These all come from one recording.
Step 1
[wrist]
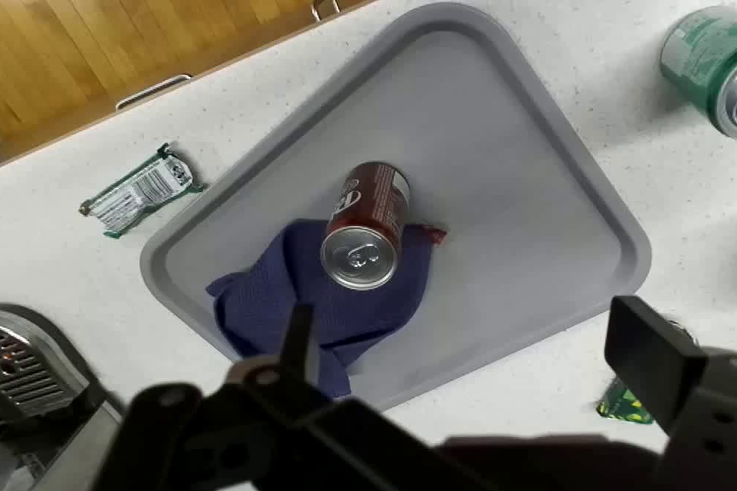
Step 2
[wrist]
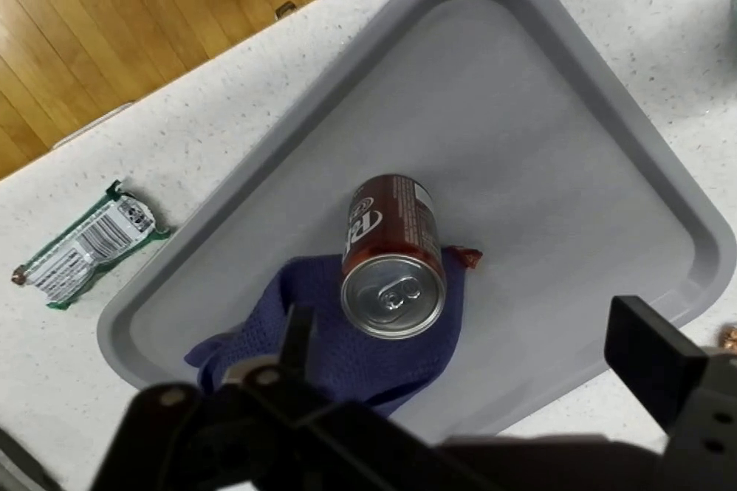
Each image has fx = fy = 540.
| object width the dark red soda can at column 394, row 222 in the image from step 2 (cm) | 5.2 |
